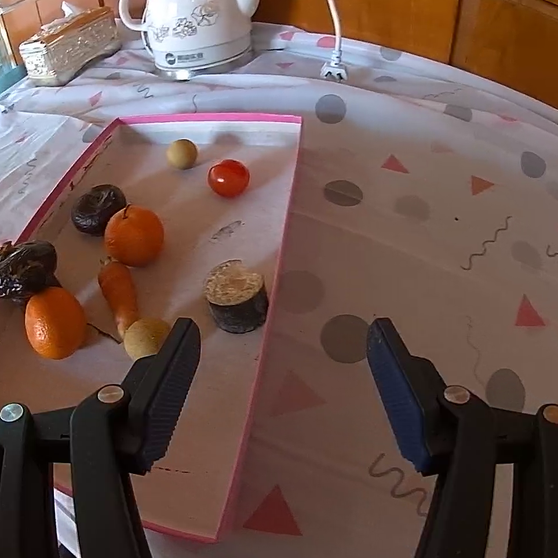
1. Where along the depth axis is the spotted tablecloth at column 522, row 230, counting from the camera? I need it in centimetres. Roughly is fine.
25
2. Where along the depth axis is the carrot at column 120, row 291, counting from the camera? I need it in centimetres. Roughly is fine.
19
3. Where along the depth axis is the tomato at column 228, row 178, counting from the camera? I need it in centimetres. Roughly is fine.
25
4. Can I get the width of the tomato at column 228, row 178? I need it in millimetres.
32
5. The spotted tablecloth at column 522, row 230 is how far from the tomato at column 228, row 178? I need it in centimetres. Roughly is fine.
24
